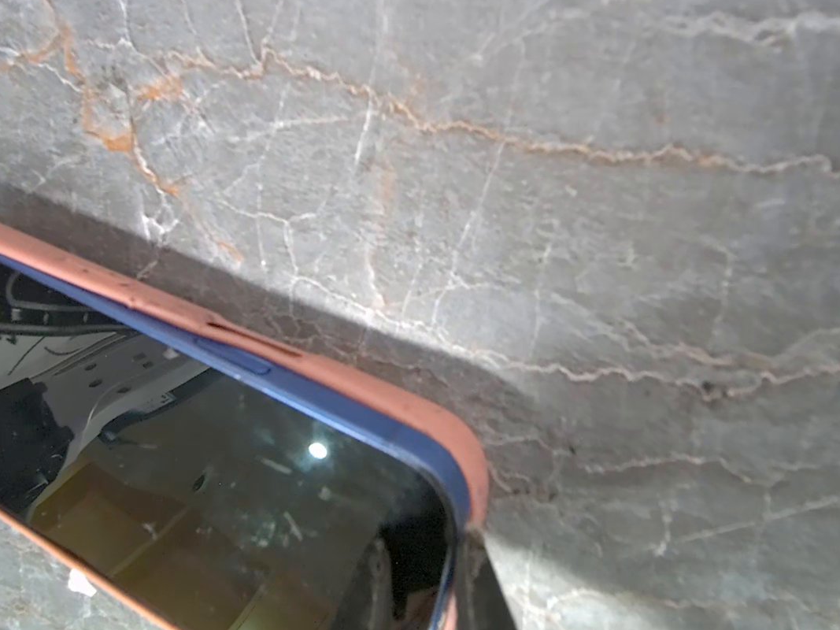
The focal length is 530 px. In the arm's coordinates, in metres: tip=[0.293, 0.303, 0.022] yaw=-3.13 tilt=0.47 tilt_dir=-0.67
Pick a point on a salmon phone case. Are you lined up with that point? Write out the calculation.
Salmon phone case: pixel (386, 404)
Spot straight below the gripper: (415, 572)
Offset right in the image ≈ -0.008 m
Offset up in the image ≈ 0.026 m
Image right, in the arm's axes = (cos(yaw), sin(yaw)) = (cos(-3.13), sin(-3.13)) = (-1.000, -0.012)
Image up, in the arm's axes = (-sin(yaw), cos(yaw)) = (0.012, -1.000)
Move = offset right × image right + offset up × image up = -0.008 × (-1.000, -0.012) + 0.026 × (0.012, -1.000) = (0.008, -0.026) m
Target = tip + move = (0.293, 0.303) + (0.008, -0.026) = (0.301, 0.277) m
Distance to move = √(0.008² + (-0.026)²) = 0.027 m
Lined up (within 0.02 m)? 0.027 ≥ 0.02, so no
